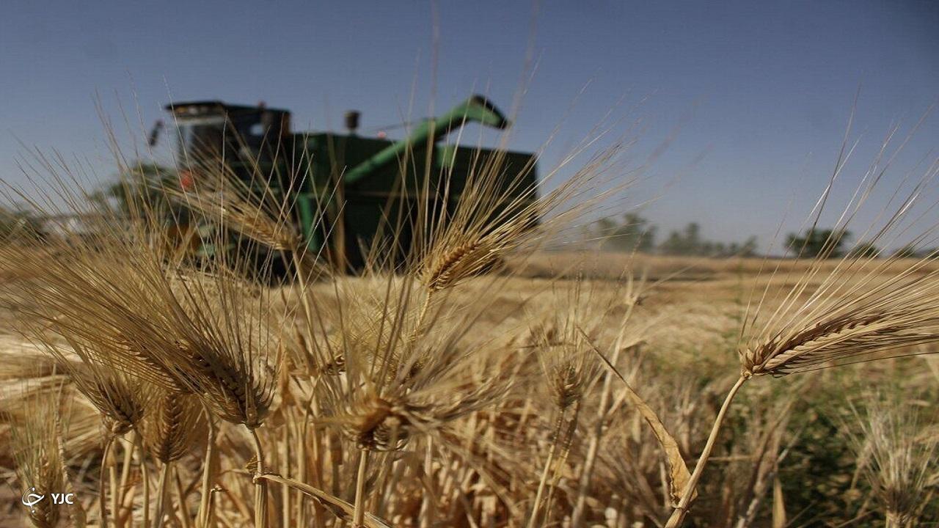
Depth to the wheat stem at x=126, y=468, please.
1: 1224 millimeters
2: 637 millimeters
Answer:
2
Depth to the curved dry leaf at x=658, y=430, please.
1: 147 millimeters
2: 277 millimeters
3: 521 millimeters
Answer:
3
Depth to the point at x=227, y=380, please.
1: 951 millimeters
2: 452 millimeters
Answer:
2
